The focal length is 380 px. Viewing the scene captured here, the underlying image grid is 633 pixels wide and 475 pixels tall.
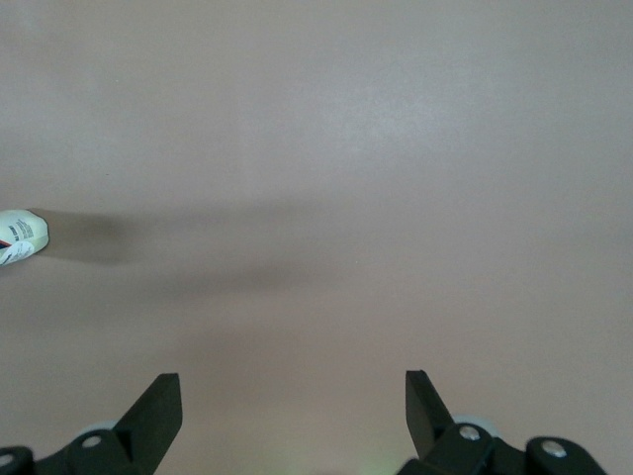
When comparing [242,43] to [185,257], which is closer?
[242,43]

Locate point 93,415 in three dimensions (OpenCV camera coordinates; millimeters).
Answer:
(-398, 311, 670)

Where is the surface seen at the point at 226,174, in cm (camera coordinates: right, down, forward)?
(-13.8, -9.7, 57.4)

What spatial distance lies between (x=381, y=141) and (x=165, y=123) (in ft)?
1.040

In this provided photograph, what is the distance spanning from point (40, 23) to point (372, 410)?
0.778m

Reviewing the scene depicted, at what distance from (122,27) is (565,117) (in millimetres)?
644

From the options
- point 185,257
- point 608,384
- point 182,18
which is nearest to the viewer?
point 182,18

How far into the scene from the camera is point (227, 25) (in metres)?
0.528

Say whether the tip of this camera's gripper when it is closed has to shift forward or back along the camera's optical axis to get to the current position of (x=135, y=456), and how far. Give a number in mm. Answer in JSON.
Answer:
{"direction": "back", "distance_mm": 46}

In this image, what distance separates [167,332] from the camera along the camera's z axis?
633mm

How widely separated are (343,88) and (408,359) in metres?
0.443

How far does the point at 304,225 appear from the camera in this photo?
1.936ft

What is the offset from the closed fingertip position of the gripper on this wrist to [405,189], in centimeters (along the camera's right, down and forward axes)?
(14.1, -13.4, 41.2)

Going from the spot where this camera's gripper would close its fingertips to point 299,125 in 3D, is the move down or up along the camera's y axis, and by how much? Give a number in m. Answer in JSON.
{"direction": "up", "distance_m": 0.226}

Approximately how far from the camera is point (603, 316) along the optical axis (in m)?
0.618

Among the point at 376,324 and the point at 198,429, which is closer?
the point at 376,324

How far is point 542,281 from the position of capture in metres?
0.606

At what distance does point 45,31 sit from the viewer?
1.741ft

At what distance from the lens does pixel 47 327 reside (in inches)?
24.89

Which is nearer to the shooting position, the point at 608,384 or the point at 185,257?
the point at 185,257

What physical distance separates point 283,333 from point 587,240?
1.651 feet

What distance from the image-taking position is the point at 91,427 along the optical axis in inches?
26.56

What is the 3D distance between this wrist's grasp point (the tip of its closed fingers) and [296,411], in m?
0.556

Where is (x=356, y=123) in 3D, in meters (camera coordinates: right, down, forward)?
(0.055, -0.168, 0.556)

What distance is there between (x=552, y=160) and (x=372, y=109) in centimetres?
27.9

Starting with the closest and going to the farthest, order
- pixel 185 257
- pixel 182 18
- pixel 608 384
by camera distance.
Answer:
pixel 182 18 → pixel 185 257 → pixel 608 384

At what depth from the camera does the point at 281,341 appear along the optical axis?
635mm
